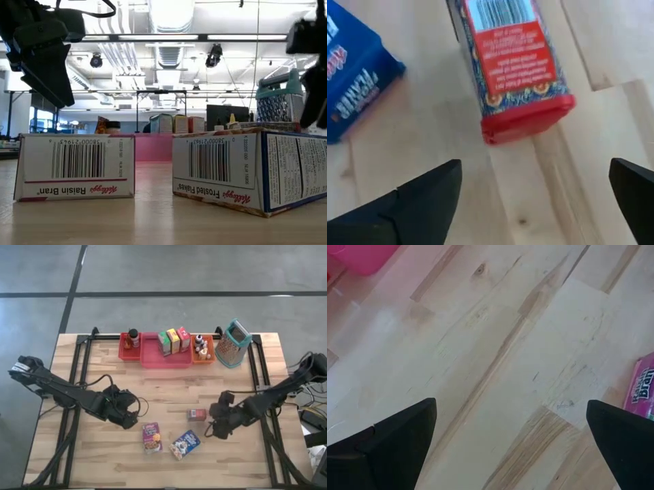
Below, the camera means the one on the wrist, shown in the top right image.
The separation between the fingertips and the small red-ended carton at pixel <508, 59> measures 0.053m.
